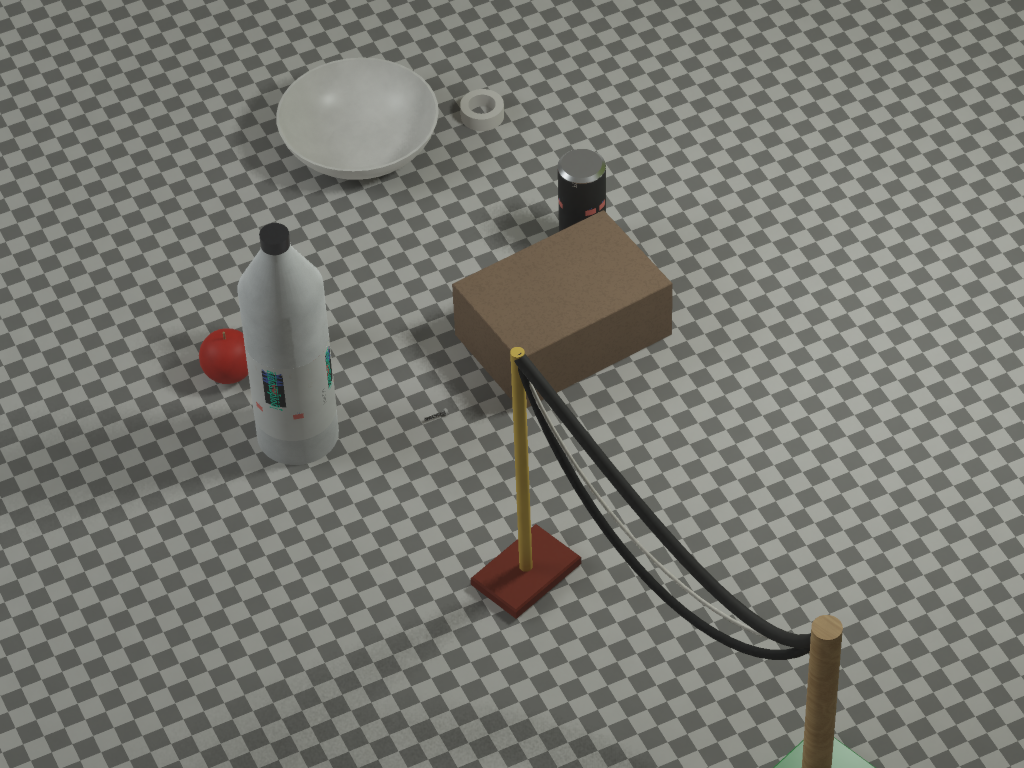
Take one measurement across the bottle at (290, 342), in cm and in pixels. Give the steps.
Actual size: about 8.5 cm
Edge pixels: (245, 349), (328, 338)
Size in the image = sqrt((328 - 245)^2 + (349 - 338)^2) = 84 px
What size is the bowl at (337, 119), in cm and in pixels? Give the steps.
Actual size: about 18.5 cm
Edge pixels: (277, 119), (437, 119)
Size in the image = 437 - 277 = 160 px
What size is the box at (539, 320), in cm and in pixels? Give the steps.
Actual size: about 22.1 cm
Edge pixels: (472, 354), (653, 263)
Size in the image = sqrt((653 - 472)^2 + (354 - 263)^2) = 203 px
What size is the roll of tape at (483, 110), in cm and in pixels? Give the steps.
Actual size: about 4.9 cm
Edge pixels: (461, 110), (503, 110)
Size in the image = 503 - 461 = 42 px
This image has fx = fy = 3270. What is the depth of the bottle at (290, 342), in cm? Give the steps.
Depth = focal length * actual size / size in the image = 3270 * 8.5 / 84 = 330.9 cm
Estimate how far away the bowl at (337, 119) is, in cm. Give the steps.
Depth = focal length * actual size / size in the image = 3270 * 18.5 / 160 = 378.1 cm
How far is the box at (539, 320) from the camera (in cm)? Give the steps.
Depth = focal length * actual size / size in the image = 3270 * 22.1 / 203 = 356.0 cm
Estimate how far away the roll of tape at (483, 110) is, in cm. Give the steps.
Depth = focal length * actual size / size in the image = 3270 * 4.9 / 42 = 381.5 cm
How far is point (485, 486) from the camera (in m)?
3.457
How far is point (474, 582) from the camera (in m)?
3.359
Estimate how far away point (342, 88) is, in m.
3.827
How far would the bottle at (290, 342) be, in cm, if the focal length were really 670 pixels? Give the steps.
Depth = focal length * actual size / size in the image = 670 * 8.5 / 84 = 67.8 cm
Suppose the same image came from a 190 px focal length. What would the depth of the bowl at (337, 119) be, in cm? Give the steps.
Depth = focal length * actual size / size in the image = 190 * 18.5 / 160 = 22.0 cm
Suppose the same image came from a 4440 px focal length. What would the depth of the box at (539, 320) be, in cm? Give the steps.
Depth = focal length * actual size / size in the image = 4440 * 22.1 / 203 = 483.4 cm
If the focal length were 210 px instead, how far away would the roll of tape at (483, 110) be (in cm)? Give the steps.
Depth = focal length * actual size / size in the image = 210 * 4.9 / 42 = 24.5 cm
